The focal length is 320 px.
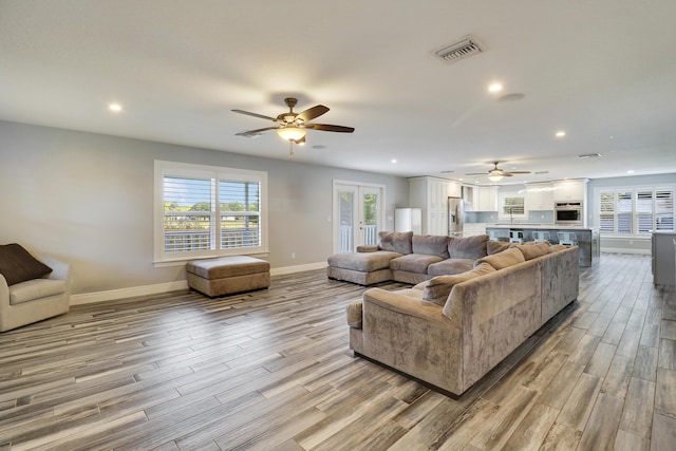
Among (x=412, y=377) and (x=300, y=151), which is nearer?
(x=412, y=377)

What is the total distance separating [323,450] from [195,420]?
87 cm

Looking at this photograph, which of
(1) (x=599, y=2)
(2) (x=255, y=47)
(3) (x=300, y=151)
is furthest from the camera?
(3) (x=300, y=151)

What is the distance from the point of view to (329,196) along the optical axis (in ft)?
26.1

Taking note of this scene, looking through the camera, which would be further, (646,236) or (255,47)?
(646,236)

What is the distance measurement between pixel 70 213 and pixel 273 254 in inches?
137

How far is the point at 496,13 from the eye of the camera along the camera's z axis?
2.02m

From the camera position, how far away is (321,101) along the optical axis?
3578mm

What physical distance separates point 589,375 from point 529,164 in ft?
20.9

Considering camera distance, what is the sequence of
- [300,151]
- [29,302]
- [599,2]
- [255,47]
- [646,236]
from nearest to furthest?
[599,2]
[255,47]
[29,302]
[300,151]
[646,236]

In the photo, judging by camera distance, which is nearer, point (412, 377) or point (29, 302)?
point (412, 377)

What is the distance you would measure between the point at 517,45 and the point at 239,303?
14.4ft

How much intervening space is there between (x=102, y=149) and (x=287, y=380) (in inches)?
185

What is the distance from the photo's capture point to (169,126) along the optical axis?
4469 mm

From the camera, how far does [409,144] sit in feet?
18.4

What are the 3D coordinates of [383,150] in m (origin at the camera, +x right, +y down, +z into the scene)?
(0.89, -1.46, 6.12)

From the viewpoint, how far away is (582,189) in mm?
10406

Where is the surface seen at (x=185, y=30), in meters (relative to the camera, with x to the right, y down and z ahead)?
(-1.07, -1.37, 2.21)

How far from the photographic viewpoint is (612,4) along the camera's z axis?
193 cm

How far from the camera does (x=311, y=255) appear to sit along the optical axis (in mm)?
7594

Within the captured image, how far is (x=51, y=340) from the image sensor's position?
3.29m

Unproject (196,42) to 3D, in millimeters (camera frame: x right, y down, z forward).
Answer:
(-1054, -1366, 2357)

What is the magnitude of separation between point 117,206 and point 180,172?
44.0 inches
